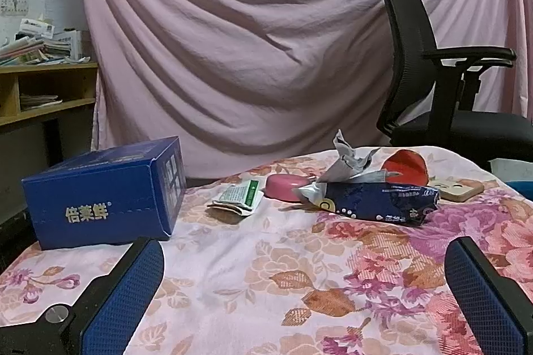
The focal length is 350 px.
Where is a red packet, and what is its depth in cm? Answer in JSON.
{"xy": [406, 162], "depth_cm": 44.5}
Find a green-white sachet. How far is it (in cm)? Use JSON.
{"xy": [239, 198], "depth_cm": 38.5}
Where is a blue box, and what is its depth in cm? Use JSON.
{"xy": [106, 196], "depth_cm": 27.0}
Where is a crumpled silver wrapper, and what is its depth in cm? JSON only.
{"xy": [350, 158], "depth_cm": 34.4}
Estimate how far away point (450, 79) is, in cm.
74.9
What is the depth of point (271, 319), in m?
0.207
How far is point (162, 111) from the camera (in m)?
1.212
